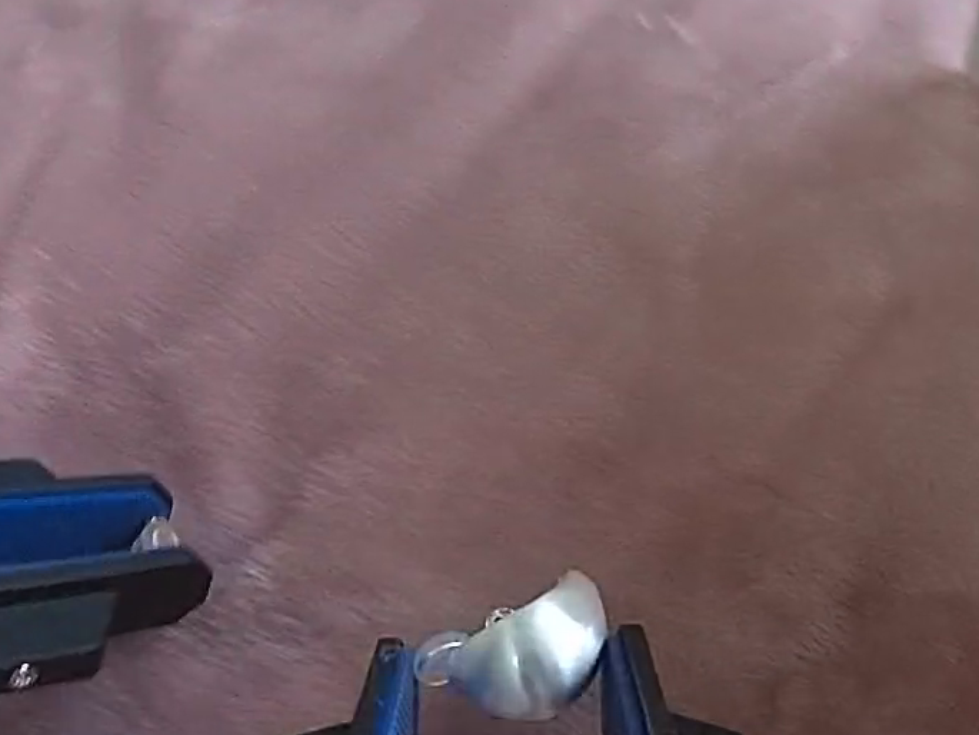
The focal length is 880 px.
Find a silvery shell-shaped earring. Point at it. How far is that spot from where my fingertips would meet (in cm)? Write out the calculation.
Where the fingertips would meet: at (519, 676), depth ≈ 12.9 cm
Silvery shell-shaped earring: at (532, 638), depth ≈ 11.6 cm
Ahead = object depth − fingertip depth = 11.6 − 12.9 = -1.3 cm
Right of the fingertips ≈ 0.2 cm
Down from the fingertips ≈ -0.9 cm
Total distance = √(ahead² + right² + down²) = √((-1.3)² + 0.2² + (-0.9)²) = 1.6 cm
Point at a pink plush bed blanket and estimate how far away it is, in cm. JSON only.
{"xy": [513, 129], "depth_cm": 21.6}
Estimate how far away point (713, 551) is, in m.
0.153
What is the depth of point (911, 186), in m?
0.193
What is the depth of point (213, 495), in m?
0.170
